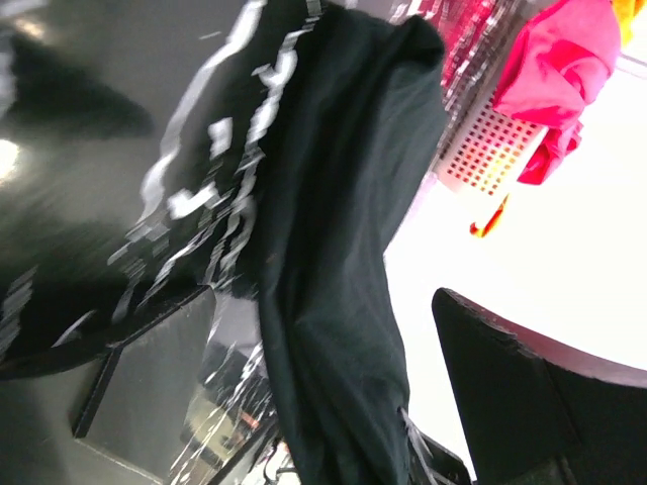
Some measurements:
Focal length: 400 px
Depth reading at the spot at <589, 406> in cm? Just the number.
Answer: 6.3
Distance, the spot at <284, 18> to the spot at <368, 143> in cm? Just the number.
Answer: 5.3
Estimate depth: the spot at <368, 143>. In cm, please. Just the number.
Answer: 14.6
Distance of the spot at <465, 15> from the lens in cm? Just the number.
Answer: 27.8
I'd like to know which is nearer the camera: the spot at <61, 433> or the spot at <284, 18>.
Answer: spot at <61, 433>
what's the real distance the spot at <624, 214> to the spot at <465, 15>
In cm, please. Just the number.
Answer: 64.3
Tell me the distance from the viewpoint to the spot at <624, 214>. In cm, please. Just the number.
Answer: 72.1
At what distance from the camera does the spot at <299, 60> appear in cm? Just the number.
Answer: 12.5
